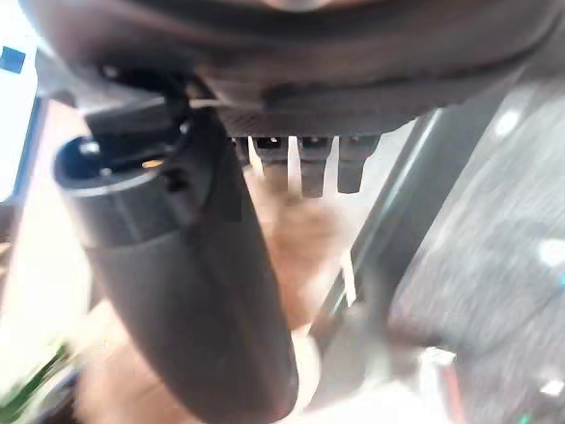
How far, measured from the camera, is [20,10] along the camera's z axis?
0.04 m

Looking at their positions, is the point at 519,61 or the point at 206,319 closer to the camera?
the point at 519,61

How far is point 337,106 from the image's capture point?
6.4cm

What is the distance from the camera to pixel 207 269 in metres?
0.07

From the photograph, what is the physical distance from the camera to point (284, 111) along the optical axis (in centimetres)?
6.7

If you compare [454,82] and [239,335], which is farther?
[239,335]

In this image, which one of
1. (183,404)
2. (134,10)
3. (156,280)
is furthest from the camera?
(183,404)

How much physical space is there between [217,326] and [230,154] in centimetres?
4.4

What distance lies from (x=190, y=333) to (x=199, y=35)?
6.6 centimetres

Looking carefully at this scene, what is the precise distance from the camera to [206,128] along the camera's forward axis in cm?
6.3

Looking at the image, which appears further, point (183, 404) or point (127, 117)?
point (183, 404)

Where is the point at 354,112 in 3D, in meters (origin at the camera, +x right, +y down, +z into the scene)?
(0.016, -0.023, 0.067)

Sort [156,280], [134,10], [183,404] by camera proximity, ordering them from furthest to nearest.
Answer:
1. [183,404]
2. [156,280]
3. [134,10]

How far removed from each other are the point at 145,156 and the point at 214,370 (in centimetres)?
6.1

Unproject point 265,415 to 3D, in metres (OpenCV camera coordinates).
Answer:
(-0.006, 0.070, 0.101)

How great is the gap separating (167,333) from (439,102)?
3.26 inches

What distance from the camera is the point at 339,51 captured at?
4.9 centimetres

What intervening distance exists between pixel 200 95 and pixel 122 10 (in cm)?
1.9

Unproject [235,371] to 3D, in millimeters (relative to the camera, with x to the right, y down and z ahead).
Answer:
(-14, 47, 86)

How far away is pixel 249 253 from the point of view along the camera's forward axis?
7.6 cm

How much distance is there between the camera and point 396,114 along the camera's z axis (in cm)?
6.7

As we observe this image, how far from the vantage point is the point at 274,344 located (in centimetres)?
9.0
